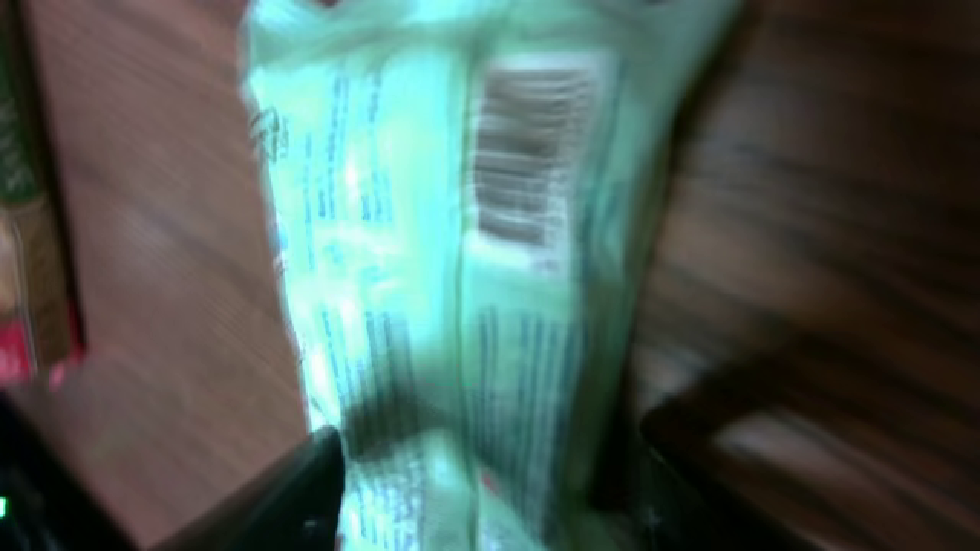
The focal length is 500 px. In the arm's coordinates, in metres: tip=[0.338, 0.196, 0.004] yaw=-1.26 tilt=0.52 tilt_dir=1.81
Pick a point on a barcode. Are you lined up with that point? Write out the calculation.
Barcode: pixel (536, 109)
Where the gripper would land: (484, 455)
Error right in the picture: about 0.006 m
Error up in the picture: about 0.063 m
Picture right, in the arm's axes = (cos(yaw), sin(yaw)) = (cos(-1.26), sin(-1.26)) = (0.306, -0.952)
Picture up, in the arm's axes = (-sin(yaw), cos(yaw)) = (0.952, 0.306)
Move = error right * picture right + error up * picture up = 0.006 * (0.306, -0.952) + 0.063 * (0.952, 0.306) = (0.062, 0.014) m
Target = tip + move = (0.338, 0.196) + (0.062, 0.014) = (0.400, 0.210) m
Length of the move = sqrt(0.062^2 + 0.014^2) = 0.064 m
Lined up (within 0.02 m)? 0.064 >= 0.02, so no
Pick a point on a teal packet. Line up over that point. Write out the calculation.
Teal packet: pixel (464, 117)
Where the gripper would land: (484, 455)
Error right in the picture: about -0.005 m
Error up in the picture: about 0.062 m
Picture right, in the arm's axes = (cos(yaw), sin(yaw)) = (cos(-1.26), sin(-1.26)) = (0.306, -0.952)
Picture up, in the arm's axes = (-sin(yaw), cos(yaw)) = (0.952, 0.306)
Move = error right * picture right + error up * picture up = -0.005 * (0.306, -0.952) + 0.062 * (0.952, 0.306) = (0.057, 0.024) m
Target = tip + move = (0.338, 0.196) + (0.057, 0.024) = (0.395, 0.220) m
Length of the move = sqrt(0.057^2 + 0.024^2) = 0.062 m
Lined up to begin with (within 0.02 m)? 0.062 >= 0.02, so no
